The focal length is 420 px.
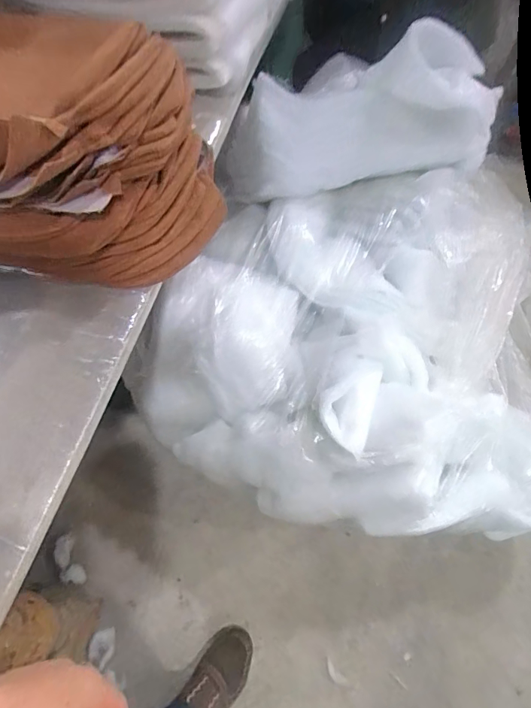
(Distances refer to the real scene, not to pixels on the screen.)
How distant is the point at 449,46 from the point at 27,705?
1035 mm

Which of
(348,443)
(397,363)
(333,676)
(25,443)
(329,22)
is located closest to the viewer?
(25,443)

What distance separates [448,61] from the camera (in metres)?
0.77

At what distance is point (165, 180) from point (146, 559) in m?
0.94

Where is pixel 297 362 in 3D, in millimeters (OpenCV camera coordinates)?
(60, 16, 792)

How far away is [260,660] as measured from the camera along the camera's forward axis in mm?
964

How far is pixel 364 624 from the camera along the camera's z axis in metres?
0.97

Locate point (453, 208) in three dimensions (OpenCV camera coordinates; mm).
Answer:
(391, -302, 880)

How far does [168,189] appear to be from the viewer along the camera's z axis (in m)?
0.47

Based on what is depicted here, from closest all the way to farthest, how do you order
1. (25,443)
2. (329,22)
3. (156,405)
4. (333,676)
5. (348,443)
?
1. (25,443)
2. (348,443)
3. (156,405)
4. (333,676)
5. (329,22)

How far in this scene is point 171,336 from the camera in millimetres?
777

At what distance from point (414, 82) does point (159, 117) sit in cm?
58.5

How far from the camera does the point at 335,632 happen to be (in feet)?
3.19

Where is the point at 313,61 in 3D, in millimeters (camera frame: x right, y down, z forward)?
(125, -769, 1114)

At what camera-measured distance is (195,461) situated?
871mm

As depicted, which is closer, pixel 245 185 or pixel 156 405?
pixel 156 405

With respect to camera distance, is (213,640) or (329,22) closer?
(213,640)

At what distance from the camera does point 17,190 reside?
1.224 ft

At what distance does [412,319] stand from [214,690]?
850 mm

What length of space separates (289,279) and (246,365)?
0.18 m

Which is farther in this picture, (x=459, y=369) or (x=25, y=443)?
(x=459, y=369)

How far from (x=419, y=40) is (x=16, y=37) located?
629 millimetres

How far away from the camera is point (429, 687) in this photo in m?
0.92
